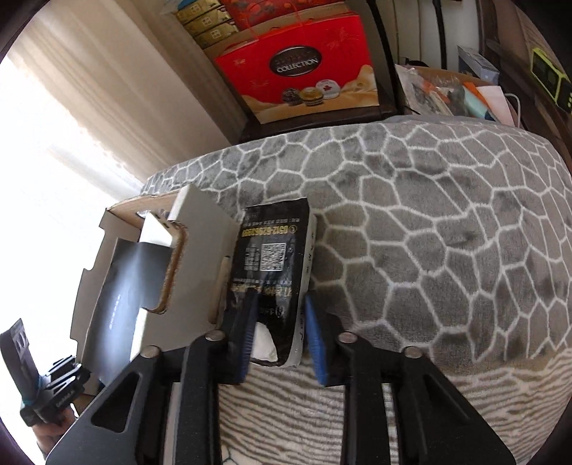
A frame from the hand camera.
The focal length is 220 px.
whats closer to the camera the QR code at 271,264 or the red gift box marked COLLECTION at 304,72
The QR code sits closer.

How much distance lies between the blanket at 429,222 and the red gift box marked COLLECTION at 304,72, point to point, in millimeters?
Roughly 444 millimeters.

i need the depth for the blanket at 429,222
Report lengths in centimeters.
12 centimeters, roughly.

